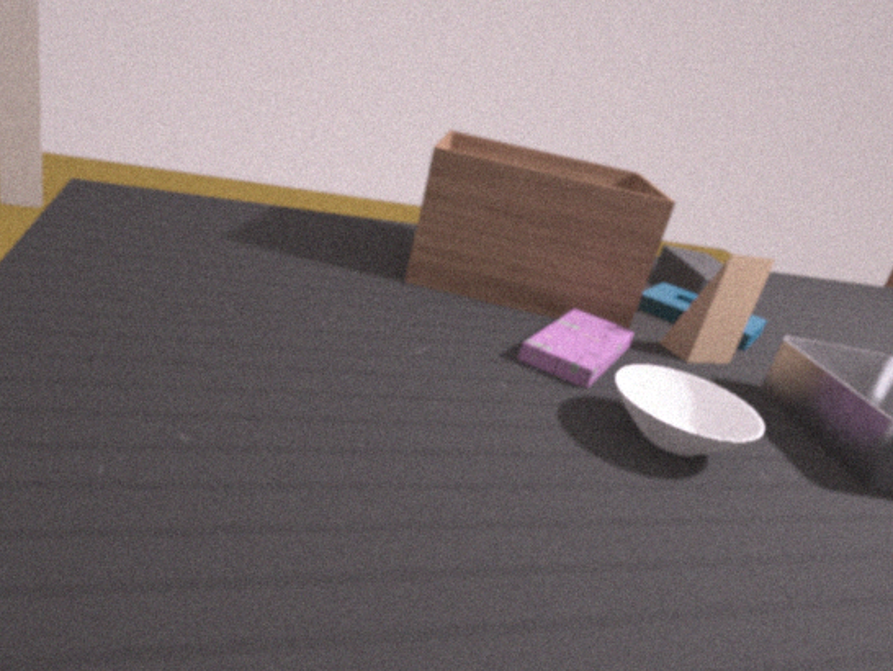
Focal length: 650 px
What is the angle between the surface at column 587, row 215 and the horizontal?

approx. 90 degrees

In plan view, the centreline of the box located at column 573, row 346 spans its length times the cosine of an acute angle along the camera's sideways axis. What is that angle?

approx. 60 degrees

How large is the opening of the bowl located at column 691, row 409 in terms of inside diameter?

approx. 3 inches

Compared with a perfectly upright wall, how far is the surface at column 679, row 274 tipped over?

approx. 0 degrees

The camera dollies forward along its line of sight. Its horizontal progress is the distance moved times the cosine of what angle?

approx. 22 degrees

